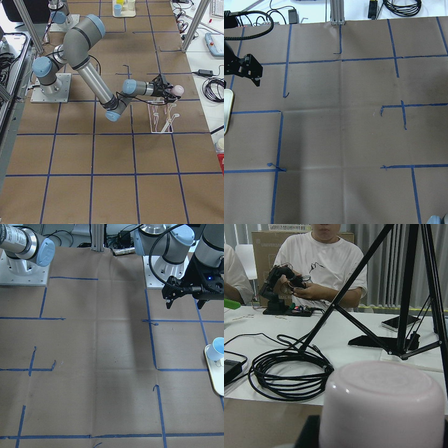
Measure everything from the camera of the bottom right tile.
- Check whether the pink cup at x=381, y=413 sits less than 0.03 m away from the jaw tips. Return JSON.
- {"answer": false}
